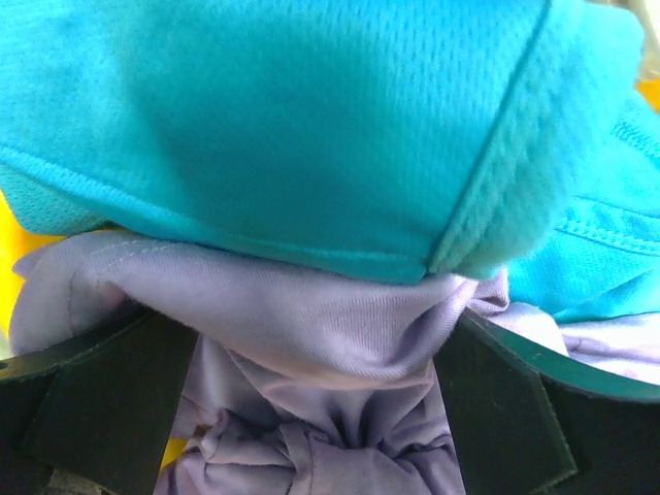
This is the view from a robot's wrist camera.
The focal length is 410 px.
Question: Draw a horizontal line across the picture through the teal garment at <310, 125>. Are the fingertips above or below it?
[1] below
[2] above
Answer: [1]

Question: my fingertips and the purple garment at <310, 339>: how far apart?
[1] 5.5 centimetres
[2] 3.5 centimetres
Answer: [1]

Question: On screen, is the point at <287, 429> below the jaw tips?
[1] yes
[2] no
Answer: [1]

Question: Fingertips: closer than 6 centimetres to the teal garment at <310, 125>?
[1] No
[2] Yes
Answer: [1]

